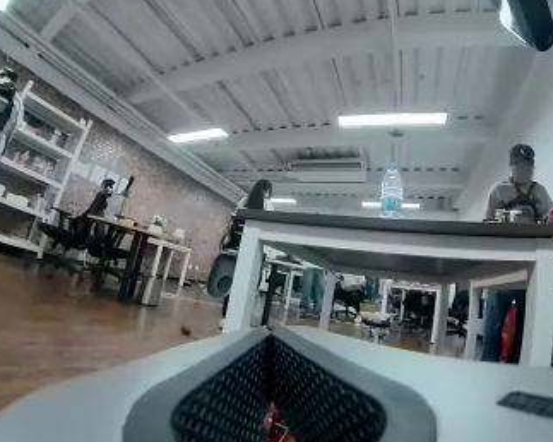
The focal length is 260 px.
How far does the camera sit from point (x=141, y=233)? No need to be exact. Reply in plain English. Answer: In camera coordinates, point (x=141, y=233) has a depth of 2.37 m.
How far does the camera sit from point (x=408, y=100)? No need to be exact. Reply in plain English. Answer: In camera coordinates, point (x=408, y=100) has a depth of 2.94 m.
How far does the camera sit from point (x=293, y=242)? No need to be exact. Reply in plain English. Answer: In camera coordinates, point (x=293, y=242) has a depth of 0.65 m.
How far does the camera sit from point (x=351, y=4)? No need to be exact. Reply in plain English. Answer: In camera coordinates, point (x=351, y=4) has a depth of 1.85 m.
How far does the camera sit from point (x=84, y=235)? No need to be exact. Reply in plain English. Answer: In camera coordinates, point (x=84, y=235) has a depth of 2.52 m.
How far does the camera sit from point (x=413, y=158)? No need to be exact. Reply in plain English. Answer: In camera coordinates, point (x=413, y=158) has a depth of 4.29 m.
